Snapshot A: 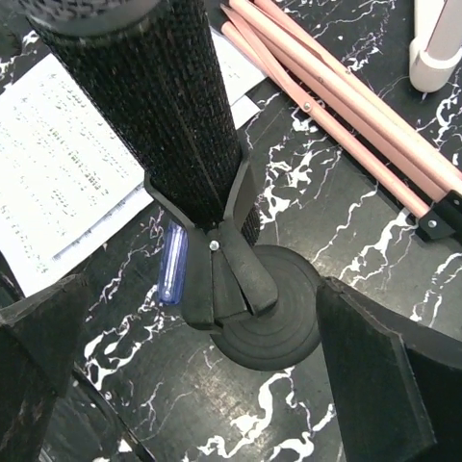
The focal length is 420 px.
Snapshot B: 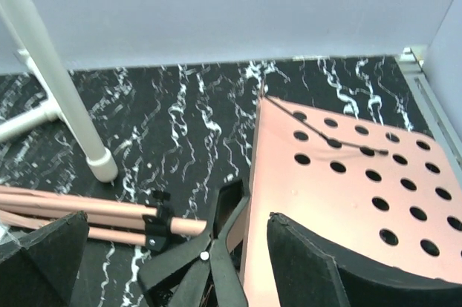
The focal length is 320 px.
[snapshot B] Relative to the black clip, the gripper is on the right.
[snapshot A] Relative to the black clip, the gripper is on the left.
